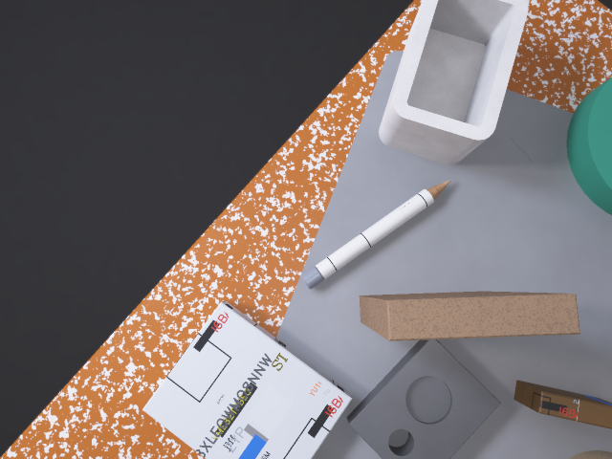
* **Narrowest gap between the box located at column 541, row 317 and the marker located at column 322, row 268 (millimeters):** 22
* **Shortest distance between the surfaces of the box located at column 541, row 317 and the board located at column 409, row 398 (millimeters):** 9
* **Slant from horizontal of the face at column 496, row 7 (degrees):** 90
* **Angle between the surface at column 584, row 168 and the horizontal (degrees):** 90
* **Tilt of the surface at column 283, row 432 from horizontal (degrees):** 0
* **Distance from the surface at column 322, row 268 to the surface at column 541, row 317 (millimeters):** 134
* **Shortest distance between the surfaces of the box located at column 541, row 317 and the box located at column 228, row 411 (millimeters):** 41
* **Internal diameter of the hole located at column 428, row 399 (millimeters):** 29
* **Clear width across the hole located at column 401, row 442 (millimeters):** 16
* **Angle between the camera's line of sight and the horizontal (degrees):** 83
